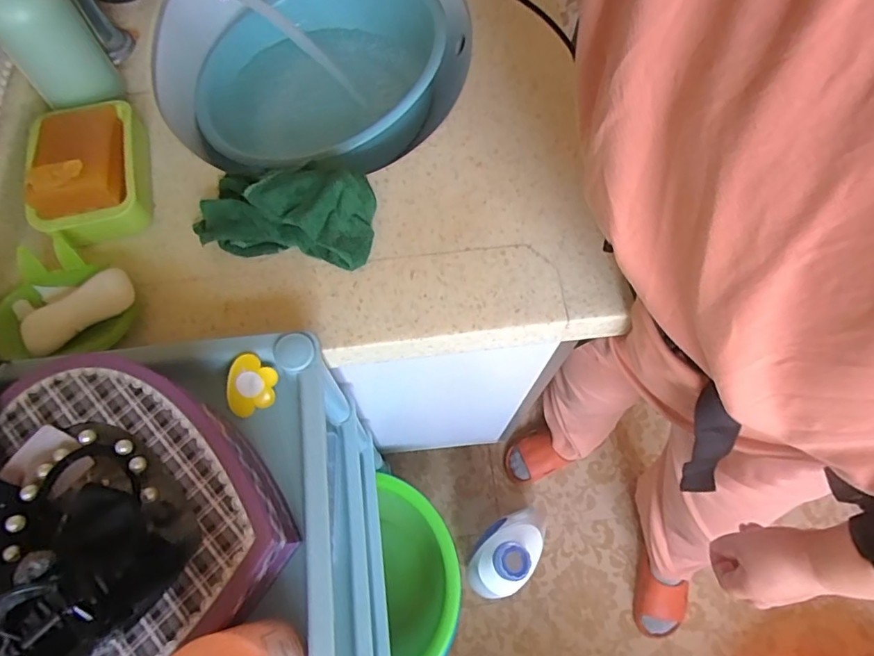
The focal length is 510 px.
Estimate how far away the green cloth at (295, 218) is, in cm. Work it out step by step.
Edges: (199, 203), (372, 225)
Real span: about 15.4 cm
Span in pixels = sqrt((372 - 199)^2 + (225 - 203)^2) = 174 px
Distance from the camera = focal length * real span / span in pixels = 510 * 15.4 / 174 = 45.1 cm
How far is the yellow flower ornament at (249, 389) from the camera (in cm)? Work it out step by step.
Edges: (247, 352), (247, 417)
Real span: about 4.8 cm
Span in pixels = 417 - 352 = 65 px
Distance from the camera = focal length * real span / span in pixels = 510 * 4.8 / 65 = 37.7 cm
